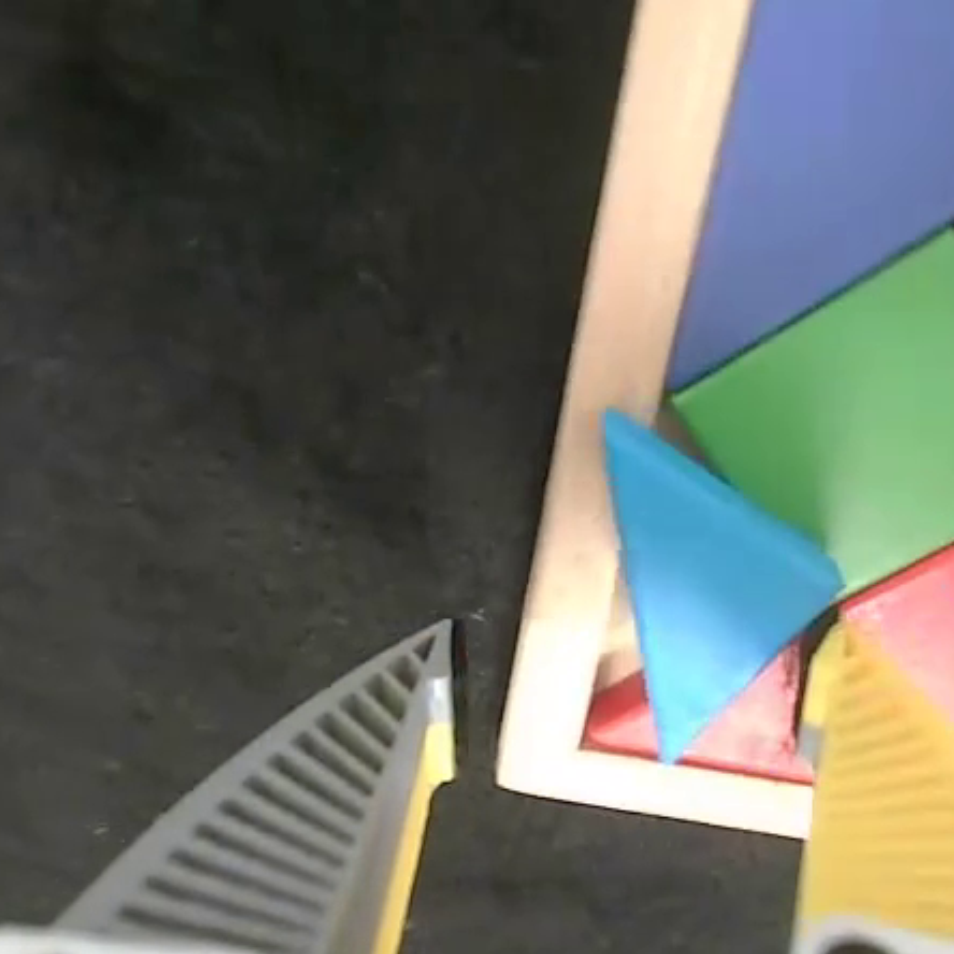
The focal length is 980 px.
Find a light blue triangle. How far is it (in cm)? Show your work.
Pixel: (710, 568)
Edges: (631, 588), (820, 548)
Span in the image = √((820 − 631)² + (588 − 548)²) = 193 px
Physical span ≈ 2.4 cm
Depth = focal length × physical span / span in the image = 980 × 2.4 / 193 = 12.2 cm
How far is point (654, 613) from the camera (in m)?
0.119
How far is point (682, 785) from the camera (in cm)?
14.1
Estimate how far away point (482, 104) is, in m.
0.108
